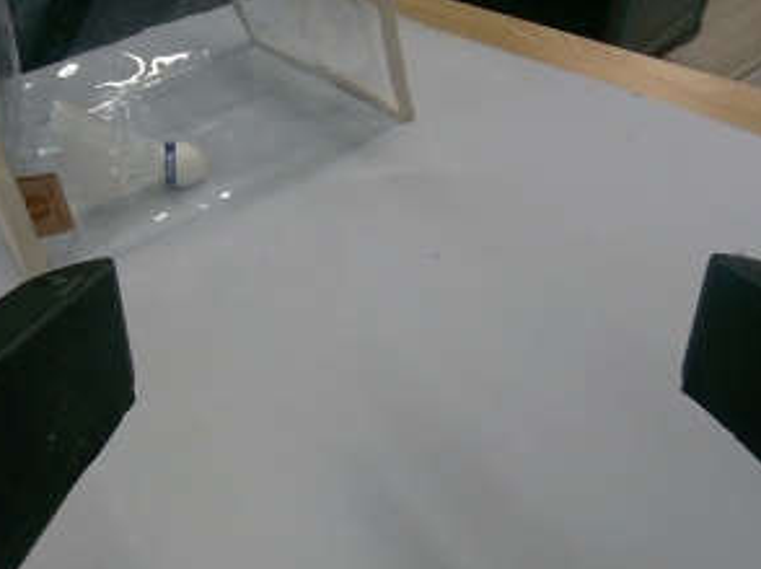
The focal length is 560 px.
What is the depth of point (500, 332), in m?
0.243
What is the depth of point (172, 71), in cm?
46.5
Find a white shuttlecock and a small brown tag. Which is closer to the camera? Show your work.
White shuttlecock: at (122, 153), depth ~ 32.1 cm
Small brown tag: at (42, 205), depth ~ 26.9 cm
Comparison: 26.9 < 32.1
Closer: small brown tag
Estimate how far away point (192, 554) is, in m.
0.188
